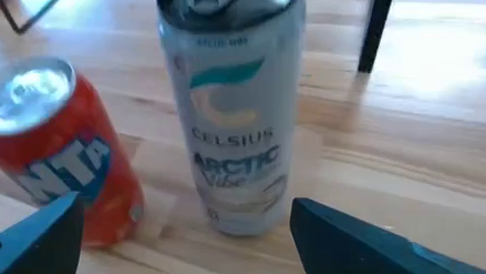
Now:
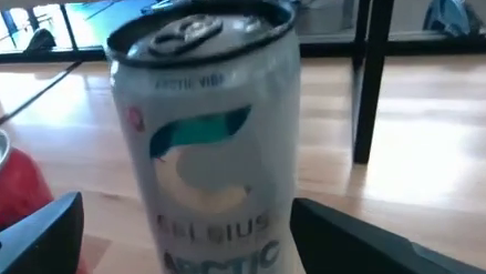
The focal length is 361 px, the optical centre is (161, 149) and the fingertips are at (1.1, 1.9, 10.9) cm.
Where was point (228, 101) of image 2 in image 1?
[248, 55]
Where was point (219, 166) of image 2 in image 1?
[239, 98]
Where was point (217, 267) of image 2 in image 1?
[234, 163]
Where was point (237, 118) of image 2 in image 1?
[254, 66]
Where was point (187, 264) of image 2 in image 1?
[212, 161]
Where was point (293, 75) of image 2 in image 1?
[298, 31]
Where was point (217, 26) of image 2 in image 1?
out of view
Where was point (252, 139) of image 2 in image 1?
[264, 80]
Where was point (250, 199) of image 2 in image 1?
[260, 119]
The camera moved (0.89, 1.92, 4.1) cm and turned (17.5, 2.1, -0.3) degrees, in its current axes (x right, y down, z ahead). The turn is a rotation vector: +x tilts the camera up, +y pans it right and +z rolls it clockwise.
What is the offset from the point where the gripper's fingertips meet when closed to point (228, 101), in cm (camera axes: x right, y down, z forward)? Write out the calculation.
In image 1: (248, 55)
Lens distortion: small
Corrected for the turn = (248, 55) rotated by (-17.5, -2.1, 0.3) degrees = (232, 168)
Disparity in y = 168 − 101 = 67 px
Pixels from centre = 168 − 149 = 19 px
Depth = (focal length × move down − pixels from centre × move ahead) ÷ disparity = (361 × 1.92 − 19 × 4.1) ÷ 67 = (693.12 − 77.9) ÷ 67 = 615.22 ÷ 67 = 9.2 cm
Right of the camera = (x − centre x) × depth ÷ focal length = (228 − 161) × 9.2 ÷ 361 = 1.7 cm
Down from the camera = (y − centre y) × depth ÷ focal length = (101 − 149) × 9.2 ÷ 361 = -1.2 cm
From the fingertips = (right, down, depth) − fingertips = (1.7, -1.2, 9.2) − (1.1, 1.9, 10.9) = (0.6, -3.1, -1.7) cm
Between the fingers? no
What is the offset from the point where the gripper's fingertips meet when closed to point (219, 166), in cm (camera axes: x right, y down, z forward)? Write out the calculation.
In image 1: (239, 98)
Lens distortion: small
Corrected for the turn = (239, 98) rotated by (-17.5, -2.1, 0.3) degrees = (225, 210)
Disparity in y = 210 − 166 = 44 px
Pixels from centre = 210 − 149 = 61 px
Depth = (focal length × move down − pixels from centre × move ahead) ÷ disparity = (361 × 1.92 − 61 × 4.1) ÷ 44 = (693.12 − 250.1) ÷ 44 = 443.02 ÷ 44 = 10.1 cm
Right of the camera = (x − centre x) × depth ÷ focal length = (219 − 161) × 10.1 ÷ 361 = 1.6 cm
Down from the camera = (y − centre y) × depth ÷ focal length = (166 − 149) × 10.1 ÷ 361 = 0.5 cm
From the fingertips = (right, down, depth) − fingertips = (1.6, 0.5, 10.1) − (1.1, 1.9, 10.9) = (0.5, -1.4, -0.8) cm
Between the fingers? maybe
